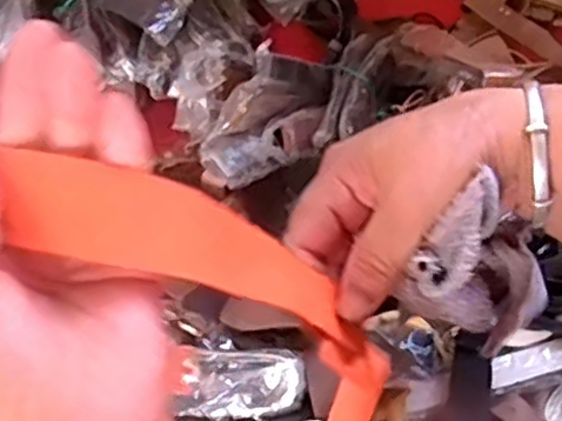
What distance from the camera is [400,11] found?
1.036 m

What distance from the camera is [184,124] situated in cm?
72.0

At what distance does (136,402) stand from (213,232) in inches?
2.46

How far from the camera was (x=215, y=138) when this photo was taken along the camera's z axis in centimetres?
70.6

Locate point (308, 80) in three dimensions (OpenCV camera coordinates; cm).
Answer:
(2.9, -12.8, 76.7)

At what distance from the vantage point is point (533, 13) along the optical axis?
95.8 cm

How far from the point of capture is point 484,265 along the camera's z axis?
337mm

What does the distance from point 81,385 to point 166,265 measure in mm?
45

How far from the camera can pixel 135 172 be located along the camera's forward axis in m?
0.261

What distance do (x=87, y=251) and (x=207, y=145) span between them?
1.521 feet

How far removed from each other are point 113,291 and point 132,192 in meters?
0.034

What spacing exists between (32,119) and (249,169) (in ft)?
1.461

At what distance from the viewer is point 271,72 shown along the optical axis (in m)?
0.715

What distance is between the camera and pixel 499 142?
0.299 meters

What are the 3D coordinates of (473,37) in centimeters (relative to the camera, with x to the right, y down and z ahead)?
(23.5, -21.1, 91.4)

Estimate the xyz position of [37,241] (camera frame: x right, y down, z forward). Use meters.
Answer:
(-0.076, 0.010, 0.255)

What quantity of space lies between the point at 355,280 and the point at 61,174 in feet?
0.398

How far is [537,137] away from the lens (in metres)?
0.300
